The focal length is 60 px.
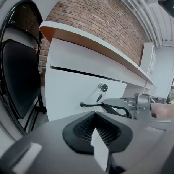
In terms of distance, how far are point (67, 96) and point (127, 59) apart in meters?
0.249

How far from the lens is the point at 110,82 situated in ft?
0.799

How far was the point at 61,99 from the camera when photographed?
201 mm

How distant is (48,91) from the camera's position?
177 mm

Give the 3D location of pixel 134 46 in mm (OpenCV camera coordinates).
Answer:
(1126, -994, 915)

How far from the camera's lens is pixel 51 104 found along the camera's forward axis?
0.196 metres

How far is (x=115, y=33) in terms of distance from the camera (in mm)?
675

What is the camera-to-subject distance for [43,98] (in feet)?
2.192

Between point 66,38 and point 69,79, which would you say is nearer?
point 66,38

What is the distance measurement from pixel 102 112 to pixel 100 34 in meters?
0.969

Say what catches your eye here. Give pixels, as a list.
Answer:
- handle [87, 105]
- key [103, 88]
- black chair [19, 78]

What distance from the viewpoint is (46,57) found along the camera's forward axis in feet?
1.780

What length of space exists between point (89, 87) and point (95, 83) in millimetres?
27

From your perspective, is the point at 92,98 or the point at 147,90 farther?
the point at 147,90

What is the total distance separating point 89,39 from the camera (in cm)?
10.6

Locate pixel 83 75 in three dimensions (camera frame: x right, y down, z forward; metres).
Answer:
(-0.011, -0.038, 0.195)

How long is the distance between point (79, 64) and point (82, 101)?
14.2 centimetres

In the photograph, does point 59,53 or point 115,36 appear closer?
point 59,53
